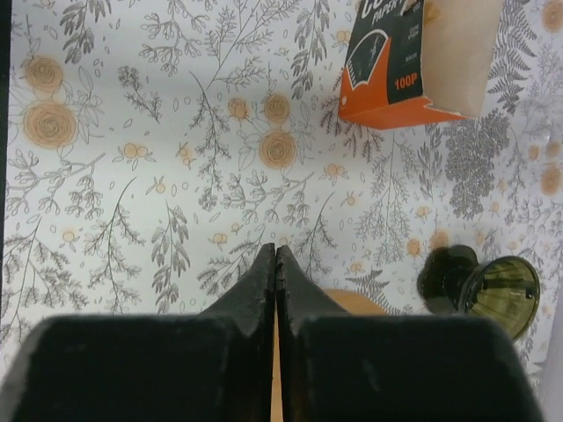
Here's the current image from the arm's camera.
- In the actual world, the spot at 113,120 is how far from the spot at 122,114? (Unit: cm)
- They're about 0.9cm apart.
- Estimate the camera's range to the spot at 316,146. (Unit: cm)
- I'd estimate 36.5cm.
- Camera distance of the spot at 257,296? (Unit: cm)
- I'd estimate 9.0cm.
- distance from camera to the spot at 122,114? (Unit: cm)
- Somewhere near 30.4cm.
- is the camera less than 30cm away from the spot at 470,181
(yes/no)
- No.
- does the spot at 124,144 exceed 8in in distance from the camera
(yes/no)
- Yes.
